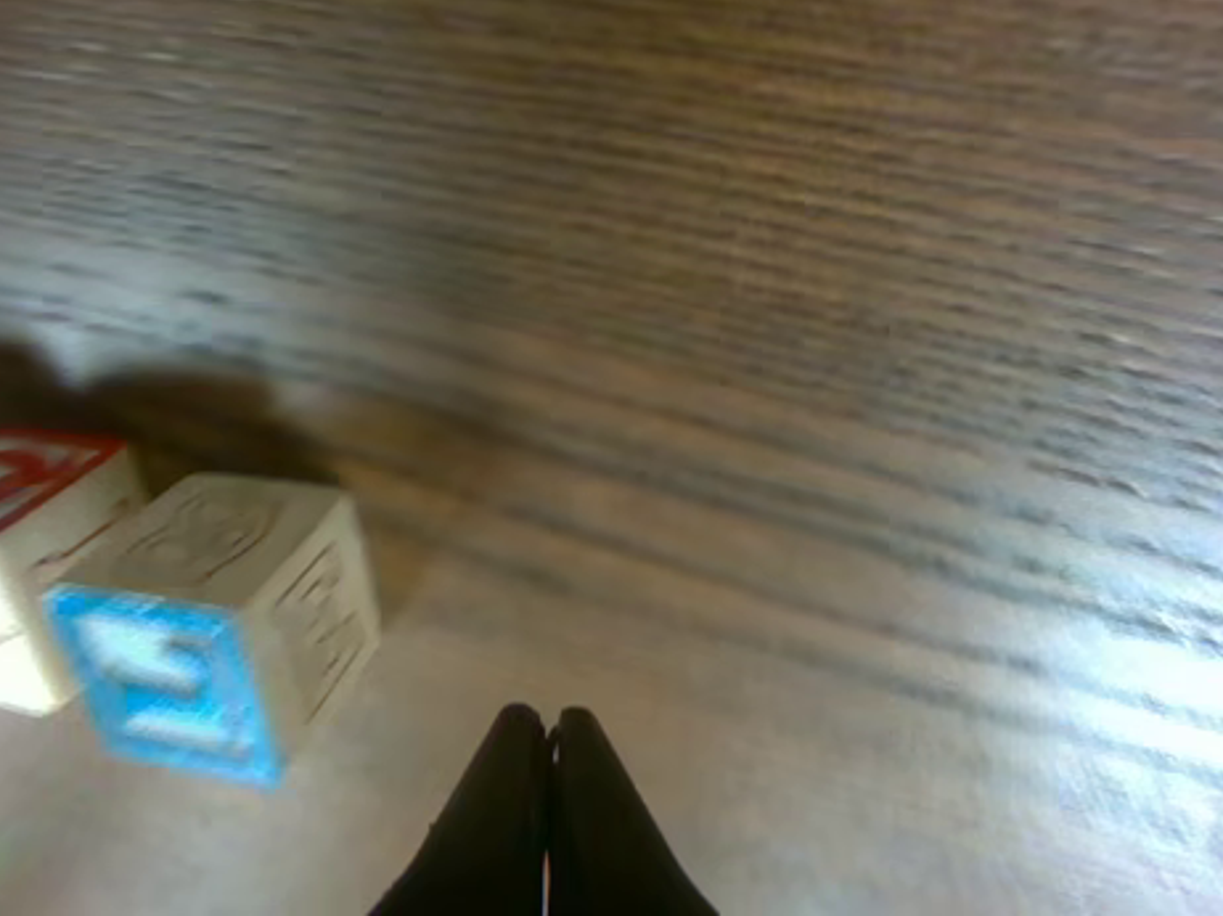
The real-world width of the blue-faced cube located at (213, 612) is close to 5 centimeters.
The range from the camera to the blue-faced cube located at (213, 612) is 11 centimeters.
